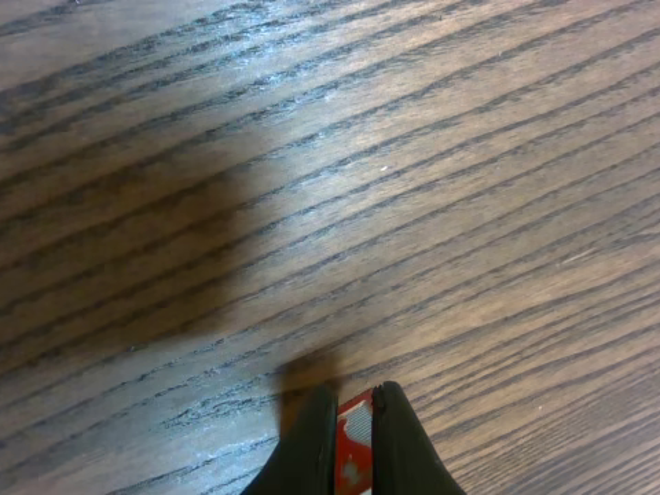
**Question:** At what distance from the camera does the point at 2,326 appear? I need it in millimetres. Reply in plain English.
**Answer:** The distance between the lens and the point at 2,326 is 96 mm.

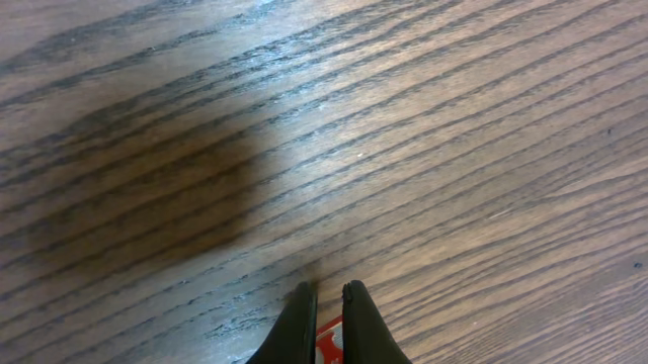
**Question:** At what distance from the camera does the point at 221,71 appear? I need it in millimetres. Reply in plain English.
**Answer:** The distance between the lens and the point at 221,71 is 100 mm.

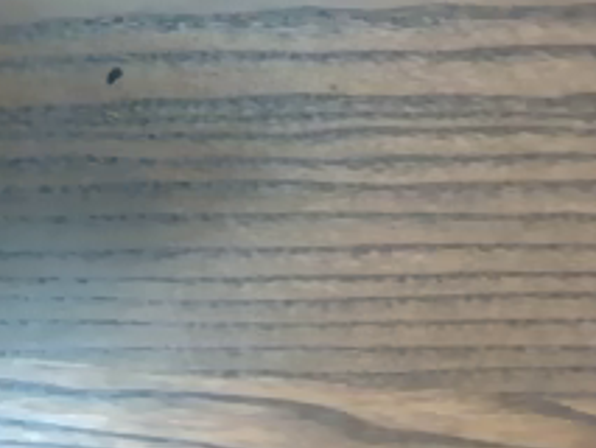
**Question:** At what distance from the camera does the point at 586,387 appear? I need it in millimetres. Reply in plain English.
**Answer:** The distance between the lens and the point at 586,387 is 249 mm.

